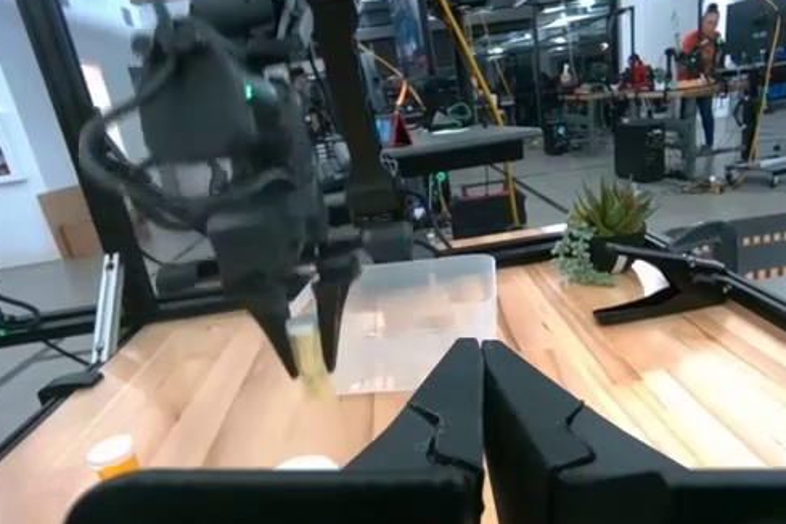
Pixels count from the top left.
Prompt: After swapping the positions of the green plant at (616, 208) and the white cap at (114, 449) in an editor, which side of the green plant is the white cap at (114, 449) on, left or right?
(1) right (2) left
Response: (1)

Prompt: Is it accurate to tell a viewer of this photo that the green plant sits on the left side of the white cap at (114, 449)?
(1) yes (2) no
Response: (2)

